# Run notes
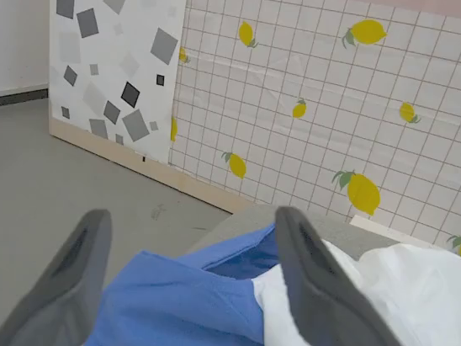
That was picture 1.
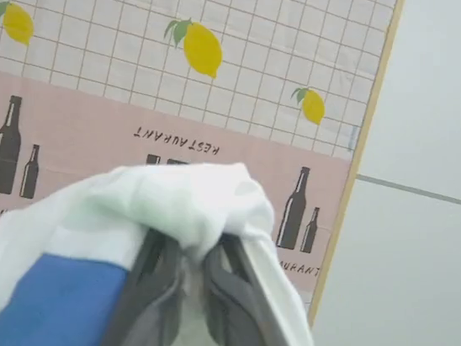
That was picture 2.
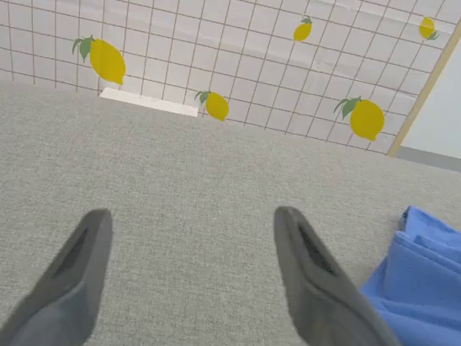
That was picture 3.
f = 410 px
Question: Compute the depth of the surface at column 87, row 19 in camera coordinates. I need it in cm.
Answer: 82.5

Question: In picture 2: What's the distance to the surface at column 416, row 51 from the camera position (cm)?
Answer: 113.7

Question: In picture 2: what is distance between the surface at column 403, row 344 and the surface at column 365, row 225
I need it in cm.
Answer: 39.1

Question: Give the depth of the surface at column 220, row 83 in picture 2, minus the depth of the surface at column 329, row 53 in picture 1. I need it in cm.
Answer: -16.9

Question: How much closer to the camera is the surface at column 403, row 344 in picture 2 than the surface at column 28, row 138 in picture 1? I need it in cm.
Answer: 25.5

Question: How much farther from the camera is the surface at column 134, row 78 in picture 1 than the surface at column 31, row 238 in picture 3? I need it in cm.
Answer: 102.4

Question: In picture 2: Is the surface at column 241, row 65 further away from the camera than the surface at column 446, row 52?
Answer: no

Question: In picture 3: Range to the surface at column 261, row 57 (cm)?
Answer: 87.7

